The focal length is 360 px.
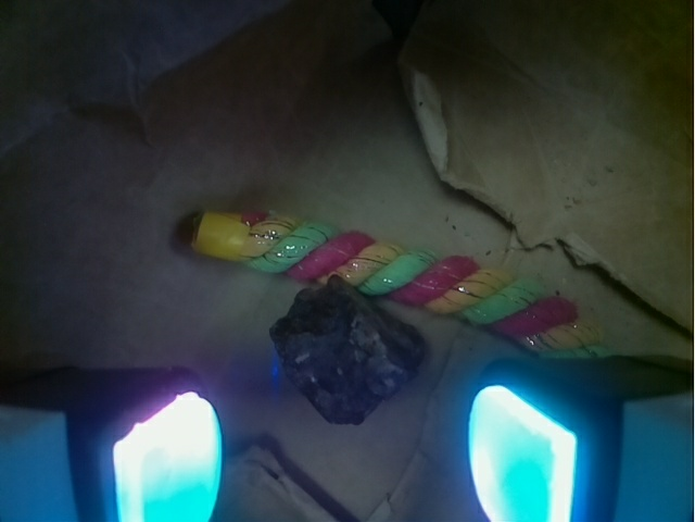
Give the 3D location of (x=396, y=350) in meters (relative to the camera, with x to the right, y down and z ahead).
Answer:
(0.017, 0.021, 0.090)

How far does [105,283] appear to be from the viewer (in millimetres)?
86

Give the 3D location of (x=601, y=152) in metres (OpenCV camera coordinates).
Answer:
(0.101, -0.042, 0.126)

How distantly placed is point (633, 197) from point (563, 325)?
6.5cm

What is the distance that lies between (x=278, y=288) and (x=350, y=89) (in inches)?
2.96

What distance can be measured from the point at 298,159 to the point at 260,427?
0.09 metres

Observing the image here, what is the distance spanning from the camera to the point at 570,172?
0.411 ft

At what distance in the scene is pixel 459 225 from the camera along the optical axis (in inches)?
4.86

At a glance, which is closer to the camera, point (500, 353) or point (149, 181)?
point (149, 181)

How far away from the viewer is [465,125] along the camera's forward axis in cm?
12.4

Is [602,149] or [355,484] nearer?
[355,484]

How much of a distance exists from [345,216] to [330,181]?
1.4cm

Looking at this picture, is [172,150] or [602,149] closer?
[172,150]

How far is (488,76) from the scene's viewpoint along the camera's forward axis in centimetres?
12.8

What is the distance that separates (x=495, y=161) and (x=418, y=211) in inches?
1.24

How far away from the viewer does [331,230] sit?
106 mm

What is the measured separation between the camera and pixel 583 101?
127 millimetres

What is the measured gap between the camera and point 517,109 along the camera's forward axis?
12.7 centimetres

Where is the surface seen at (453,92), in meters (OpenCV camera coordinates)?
(0.044, -0.062, 0.126)

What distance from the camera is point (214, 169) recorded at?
101 millimetres

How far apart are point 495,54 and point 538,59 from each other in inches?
0.62
